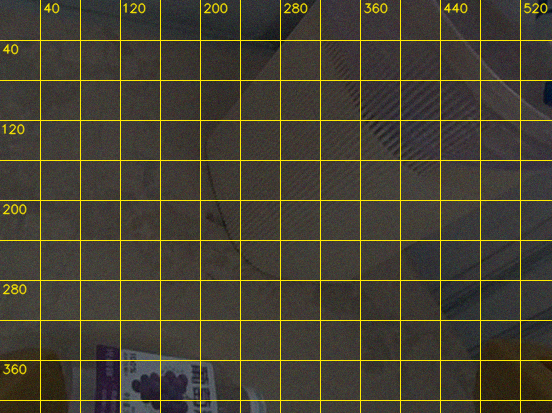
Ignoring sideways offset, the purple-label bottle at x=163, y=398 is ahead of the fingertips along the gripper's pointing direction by 20.5 cm.
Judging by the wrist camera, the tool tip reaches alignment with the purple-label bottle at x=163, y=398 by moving down.
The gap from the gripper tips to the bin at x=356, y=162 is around 39.1 cm.
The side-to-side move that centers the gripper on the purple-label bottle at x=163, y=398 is 6.7 cm left.
